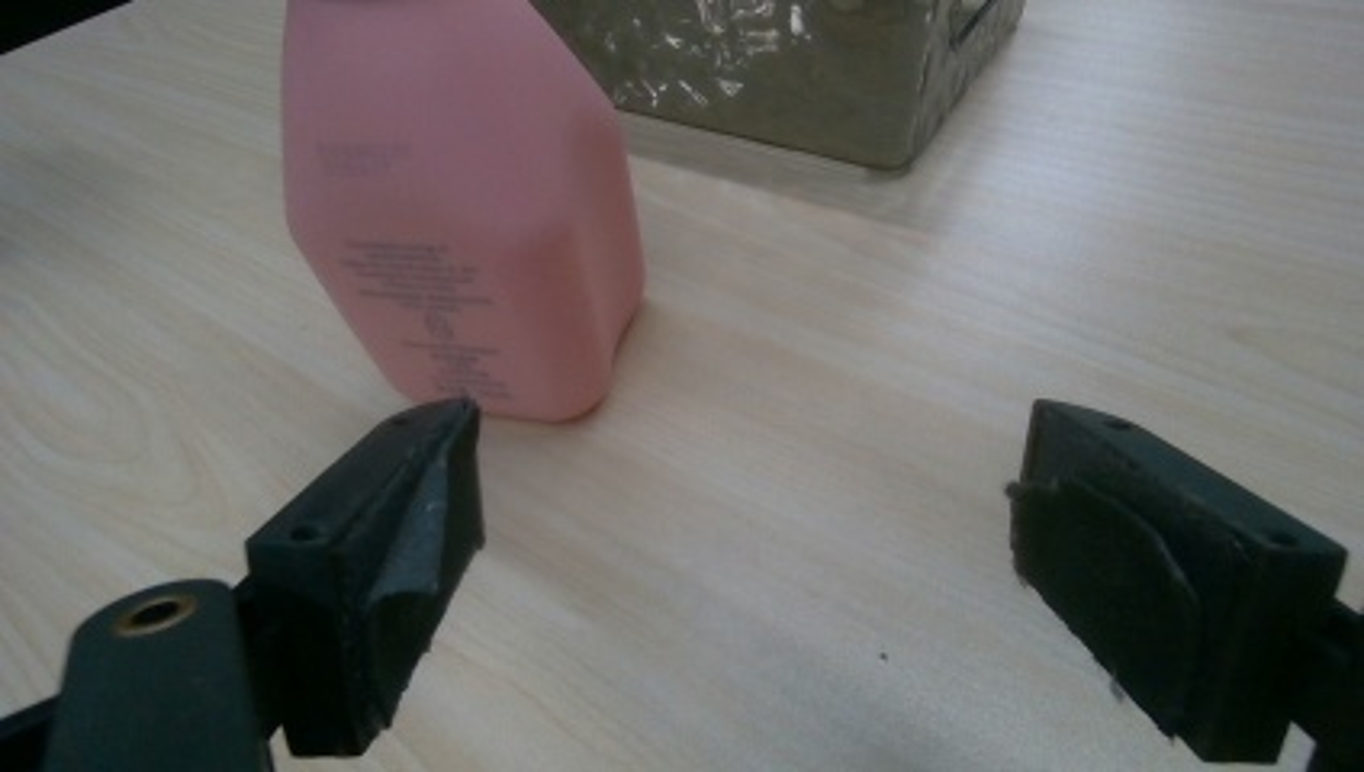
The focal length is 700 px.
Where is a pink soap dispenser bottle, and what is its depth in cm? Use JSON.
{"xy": [461, 201], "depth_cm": 14.4}
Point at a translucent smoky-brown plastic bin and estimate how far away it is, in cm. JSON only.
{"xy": [831, 78], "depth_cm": 24.1}
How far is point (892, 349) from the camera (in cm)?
20.6
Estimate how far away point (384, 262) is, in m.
0.16
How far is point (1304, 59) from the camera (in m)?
0.28
